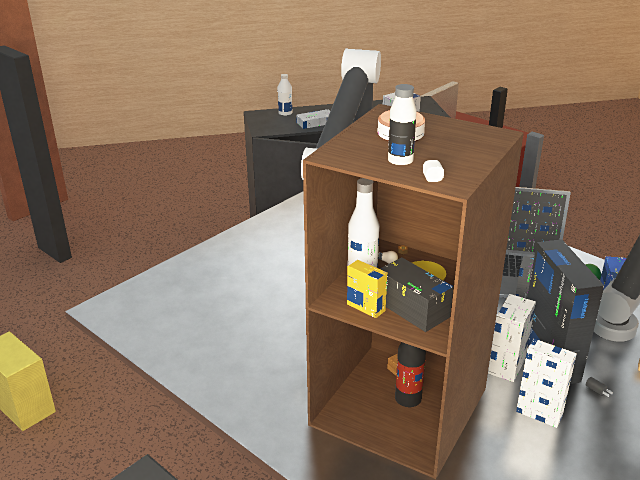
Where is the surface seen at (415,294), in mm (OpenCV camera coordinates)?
(174, 99, 1357)

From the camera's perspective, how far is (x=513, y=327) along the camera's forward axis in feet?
5.416

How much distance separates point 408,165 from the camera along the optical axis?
4.130 feet

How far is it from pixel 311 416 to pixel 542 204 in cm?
94.6

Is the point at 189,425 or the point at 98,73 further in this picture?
the point at 98,73

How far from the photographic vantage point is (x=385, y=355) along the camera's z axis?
5.895 ft

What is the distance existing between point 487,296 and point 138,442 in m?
1.785

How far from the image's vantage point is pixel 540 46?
5387 millimetres

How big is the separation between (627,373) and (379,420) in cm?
61.2

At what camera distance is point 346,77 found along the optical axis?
1.916 meters

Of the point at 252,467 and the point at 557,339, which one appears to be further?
the point at 252,467

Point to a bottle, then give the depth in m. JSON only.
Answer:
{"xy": [364, 227], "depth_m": 1.410}

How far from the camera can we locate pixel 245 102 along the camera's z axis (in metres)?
5.144

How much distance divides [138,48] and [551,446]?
4010 mm

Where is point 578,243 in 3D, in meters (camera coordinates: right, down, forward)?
(1.377, 0.019, 3.968)

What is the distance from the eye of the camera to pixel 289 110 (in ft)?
10.676

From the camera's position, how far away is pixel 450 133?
1.372m

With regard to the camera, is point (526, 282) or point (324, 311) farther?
point (526, 282)
